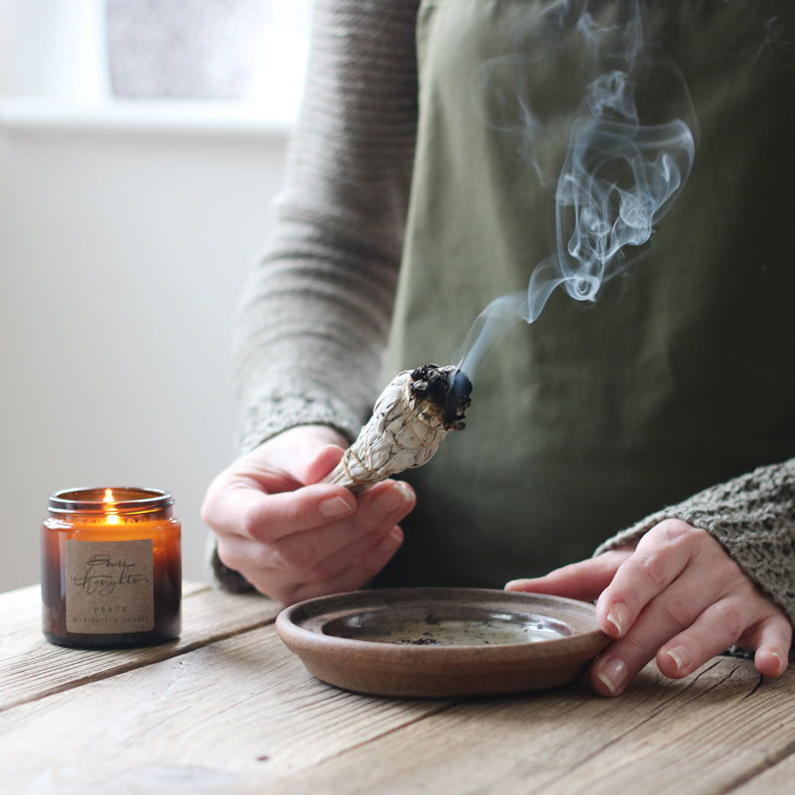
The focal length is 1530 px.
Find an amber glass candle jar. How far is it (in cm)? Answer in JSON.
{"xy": [111, 567], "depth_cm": 75.1}
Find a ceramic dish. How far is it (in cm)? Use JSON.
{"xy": [443, 639], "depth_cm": 71.0}
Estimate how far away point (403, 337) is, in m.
0.957
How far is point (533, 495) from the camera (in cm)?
90.1
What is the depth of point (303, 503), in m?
0.780
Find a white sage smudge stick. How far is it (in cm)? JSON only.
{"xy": [404, 426], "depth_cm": 71.0}
